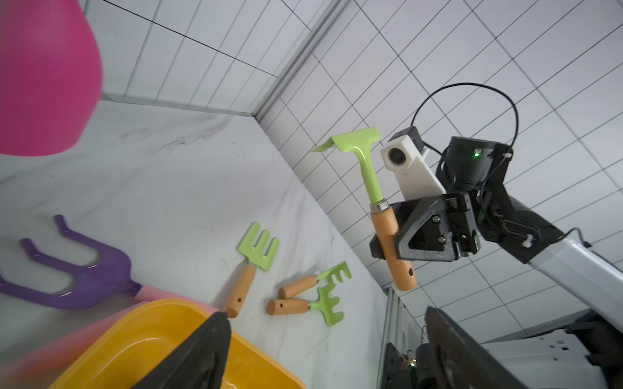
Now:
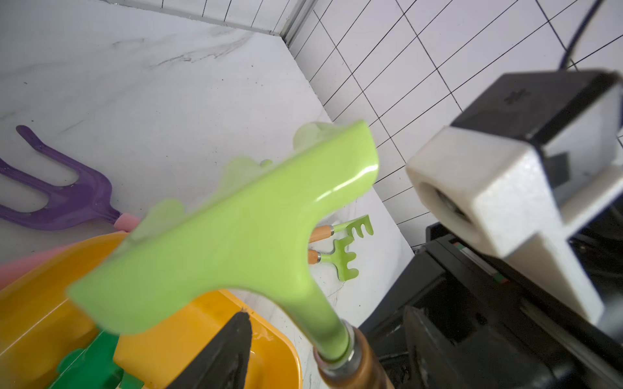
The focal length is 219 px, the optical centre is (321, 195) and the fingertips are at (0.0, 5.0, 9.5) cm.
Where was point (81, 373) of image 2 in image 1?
out of view
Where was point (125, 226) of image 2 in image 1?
[145, 296]
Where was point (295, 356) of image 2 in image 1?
[301, 386]
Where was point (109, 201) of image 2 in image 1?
[129, 275]
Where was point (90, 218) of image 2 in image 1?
[113, 294]
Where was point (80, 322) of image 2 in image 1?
out of view
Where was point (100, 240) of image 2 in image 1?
[143, 309]
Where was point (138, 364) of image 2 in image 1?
out of view
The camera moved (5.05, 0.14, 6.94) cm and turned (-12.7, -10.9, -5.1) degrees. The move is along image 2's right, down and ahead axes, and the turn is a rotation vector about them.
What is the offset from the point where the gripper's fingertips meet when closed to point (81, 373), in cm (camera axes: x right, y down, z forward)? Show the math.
Match in image 1: out of view, so can't triangulate
Depth ~ 17.7 cm
Right of the camera ~ -19.5 cm
Down from the camera ~ 13.6 cm
Offset = (right, down, depth) - fingertips = (-19.5, 13.6, 17.7) - (0.0, 5.0, 9.5) = (-19.5, 8.6, 8.2) cm
If I closed now, would that point be between the fingertips? no
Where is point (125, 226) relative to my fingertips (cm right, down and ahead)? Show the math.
Match in image 1: (145, 296)
Lens distortion: small
Corrected for the turn = (145, 296) rotated by (12.7, 10.9, 5.1) degrees = (208, 222)
Parallax in x = 208 - 125 = 83 px
Pixels from centre = 208 - 321 = -113 px
Depth = (focal length * move right - pixels from centre * move ahead) / parallax = (219 * 5.05 - (-113) * 6.94) / 83 = (1105.95 - (-784.22)) / 83 = 1890.17 / 83 = 22.8 cm
Right of the camera ~ -20.6 cm
Down from the camera ~ 3.0 cm
Offset = (right, down, depth) - fingertips = (-20.6, 3.0, 22.8) - (0.0, 5.0, 9.5) = (-20.6, -2.0, 13.3) cm
If I closed now, would that point be between the fingertips? no
